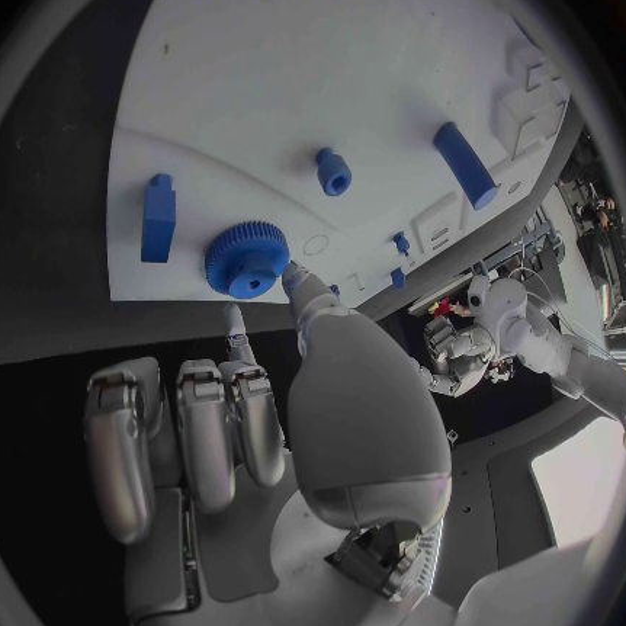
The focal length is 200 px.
The estimate for the length of the block is 30 mm.
Looking at the toothed gear and the block, what sits nearer the lens is the block.
